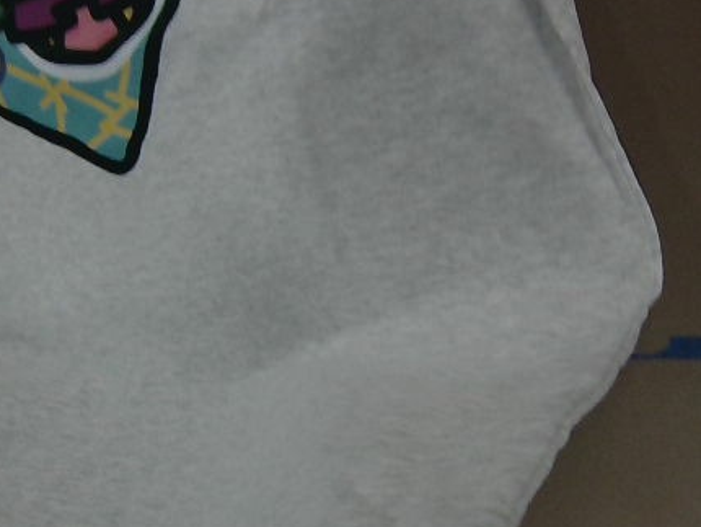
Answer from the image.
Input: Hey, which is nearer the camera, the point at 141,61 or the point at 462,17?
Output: the point at 462,17
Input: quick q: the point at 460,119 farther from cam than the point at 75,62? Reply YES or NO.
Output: NO
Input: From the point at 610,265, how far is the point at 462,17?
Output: 11.8 centimetres
